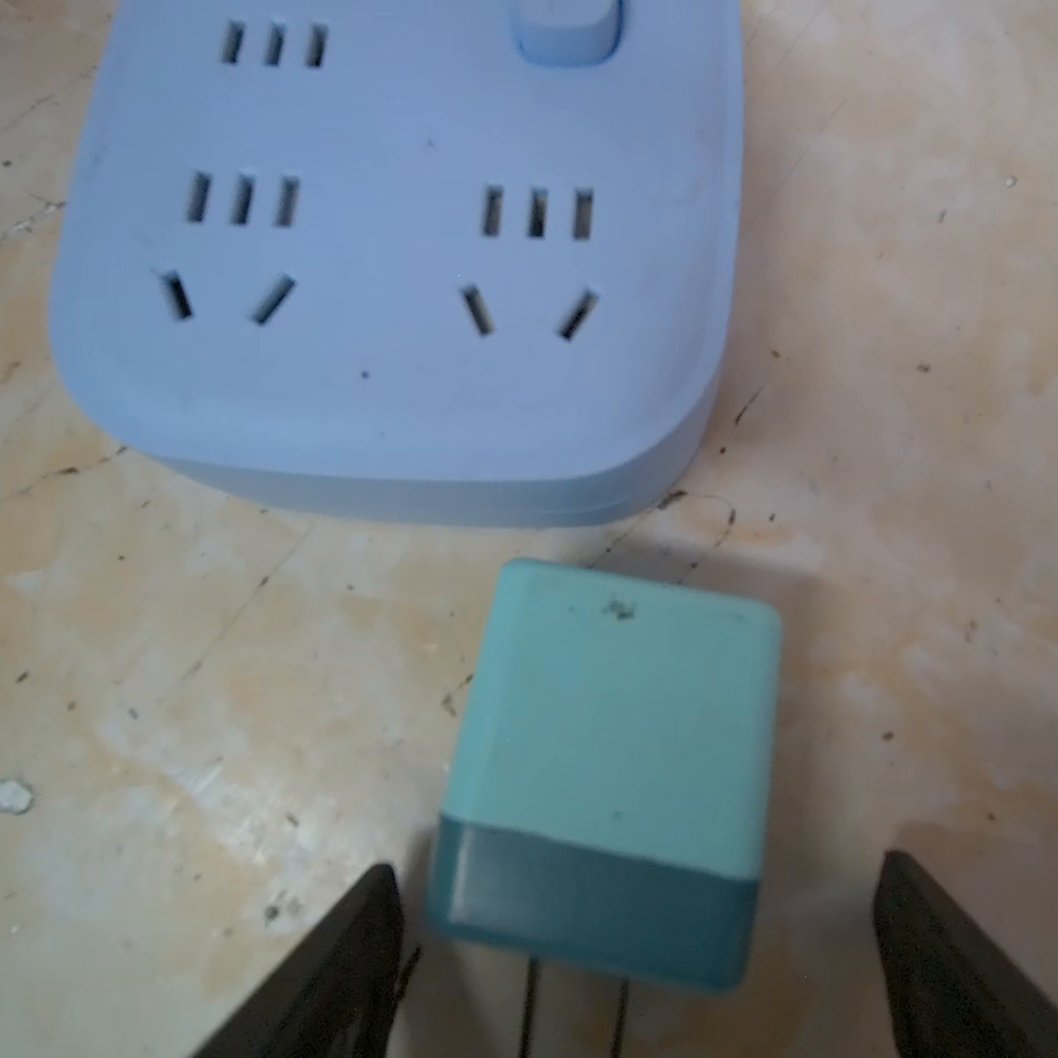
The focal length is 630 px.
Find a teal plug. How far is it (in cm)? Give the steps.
Location: (615, 737)
Opposite edges: (454, 755), (766, 810)
Span in the image = √((766 - 454)² + (810 - 755)²) = 317 px
True span ≈ 4.0 cm
Distance from the camera = focal length · true span / span in the image = 630 · 4.0 / 317 = 7.9 cm
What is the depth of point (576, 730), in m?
0.081
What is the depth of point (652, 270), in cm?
8.7
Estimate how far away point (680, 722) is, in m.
0.080
